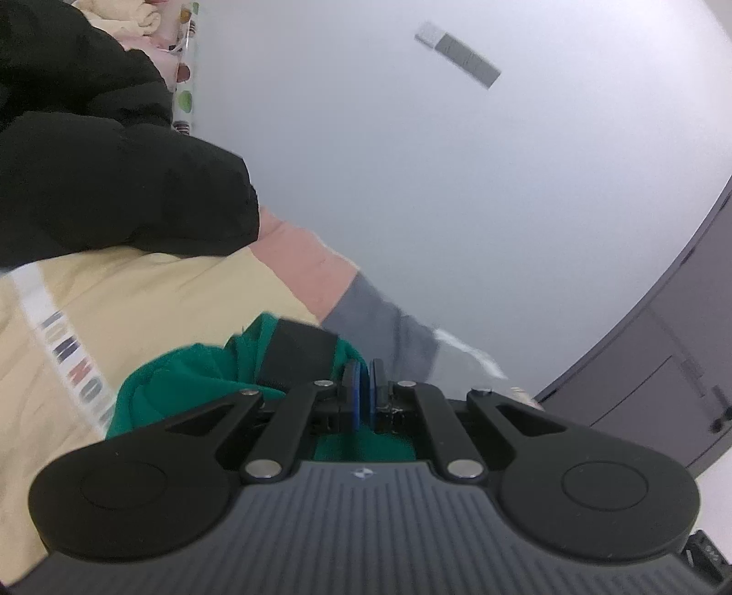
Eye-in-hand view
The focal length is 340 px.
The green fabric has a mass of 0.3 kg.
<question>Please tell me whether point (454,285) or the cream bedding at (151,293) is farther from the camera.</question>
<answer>Point (454,285) is further away.</answer>
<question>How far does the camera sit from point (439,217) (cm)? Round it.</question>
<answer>136 cm, roughly.</answer>
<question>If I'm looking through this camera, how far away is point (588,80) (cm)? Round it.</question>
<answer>Maybe 99 cm.</answer>
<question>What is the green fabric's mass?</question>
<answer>0.3 kg</answer>
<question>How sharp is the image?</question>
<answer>It is rather soft, with little fine detail.</answer>
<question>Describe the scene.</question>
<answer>A dark two-fingered gripper is over a piece of green fabric with a black patch, lying on a cream surface with coloured stripes. A puffy black item sits on the left, with pale folded fabric behind it. A plain pale wall and a grey panel are in the background.</answer>
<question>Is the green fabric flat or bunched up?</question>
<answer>Bunched up</answer>
